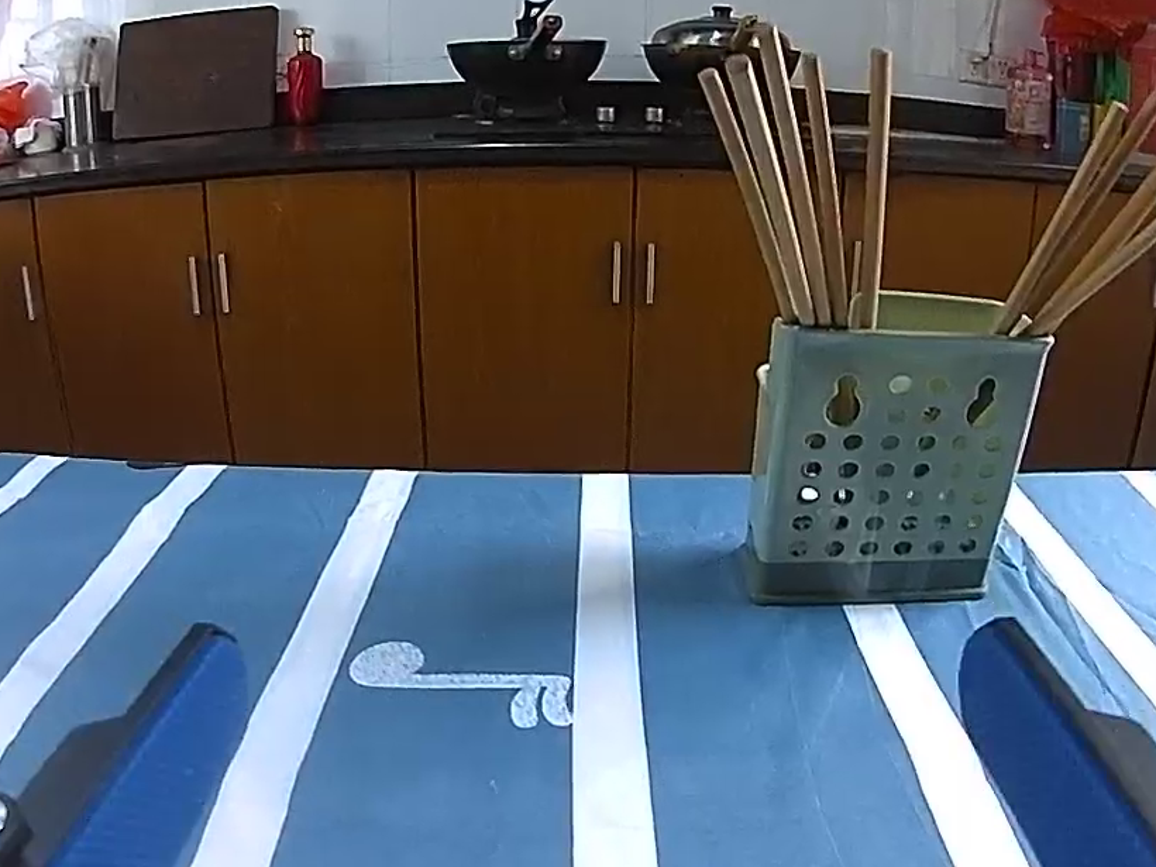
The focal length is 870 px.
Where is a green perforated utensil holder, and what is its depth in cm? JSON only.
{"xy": [888, 437], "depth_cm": 38.7}
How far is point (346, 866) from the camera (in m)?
0.254
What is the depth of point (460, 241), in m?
1.470
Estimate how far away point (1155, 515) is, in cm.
50.1
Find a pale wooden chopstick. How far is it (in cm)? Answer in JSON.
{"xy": [1131, 253], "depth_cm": 32.6}
